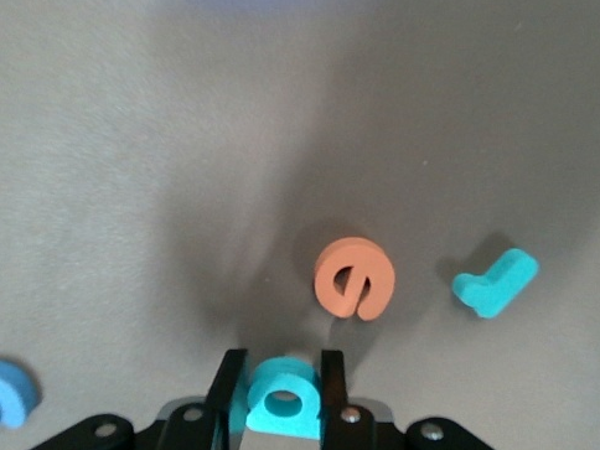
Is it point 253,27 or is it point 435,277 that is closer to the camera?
point 253,27

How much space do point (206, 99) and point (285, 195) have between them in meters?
0.037

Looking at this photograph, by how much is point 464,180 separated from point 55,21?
12.8 cm

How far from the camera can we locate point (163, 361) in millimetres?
166

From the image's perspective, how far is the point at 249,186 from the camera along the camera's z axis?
14.8 cm

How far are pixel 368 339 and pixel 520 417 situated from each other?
0.070 m

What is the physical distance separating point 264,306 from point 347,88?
2.97 inches

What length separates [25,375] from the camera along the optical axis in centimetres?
16.5

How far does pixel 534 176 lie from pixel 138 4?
0.427 ft

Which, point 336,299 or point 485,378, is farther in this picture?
point 485,378

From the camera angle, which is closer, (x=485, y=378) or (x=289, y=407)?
(x=289, y=407)

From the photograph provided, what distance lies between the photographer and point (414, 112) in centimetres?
14.3

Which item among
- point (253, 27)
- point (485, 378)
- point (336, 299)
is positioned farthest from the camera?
point (485, 378)

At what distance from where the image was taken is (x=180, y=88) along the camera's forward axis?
13.8 cm

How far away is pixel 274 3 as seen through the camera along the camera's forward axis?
5.17 inches

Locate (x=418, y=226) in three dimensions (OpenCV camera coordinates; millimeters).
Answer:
(39, 0, 155)

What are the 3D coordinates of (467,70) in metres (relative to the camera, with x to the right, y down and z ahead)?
(0.050, -0.046, 0.139)

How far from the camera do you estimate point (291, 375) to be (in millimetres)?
145

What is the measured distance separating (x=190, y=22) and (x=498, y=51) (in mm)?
90

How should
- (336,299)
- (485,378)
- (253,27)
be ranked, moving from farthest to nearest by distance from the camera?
(485,378) > (336,299) > (253,27)

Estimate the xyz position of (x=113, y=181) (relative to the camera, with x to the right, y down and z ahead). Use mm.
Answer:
(-56, -13, 146)

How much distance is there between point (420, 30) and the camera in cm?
13.5

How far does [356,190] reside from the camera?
5.91 inches
